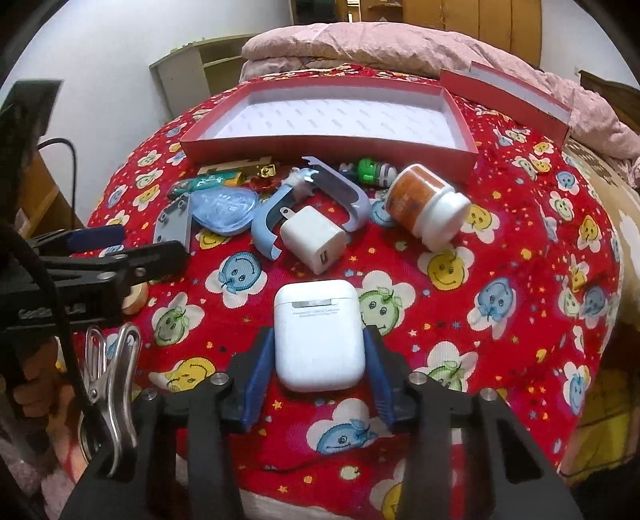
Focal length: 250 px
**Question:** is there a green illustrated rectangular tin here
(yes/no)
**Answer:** no

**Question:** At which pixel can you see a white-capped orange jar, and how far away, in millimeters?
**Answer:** 426,208, 125 mm

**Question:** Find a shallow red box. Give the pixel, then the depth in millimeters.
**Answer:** 328,146, 172 mm

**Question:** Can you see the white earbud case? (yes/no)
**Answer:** yes

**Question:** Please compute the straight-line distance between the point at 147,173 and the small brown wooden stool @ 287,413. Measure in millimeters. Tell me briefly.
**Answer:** I can't spot any small brown wooden stool.

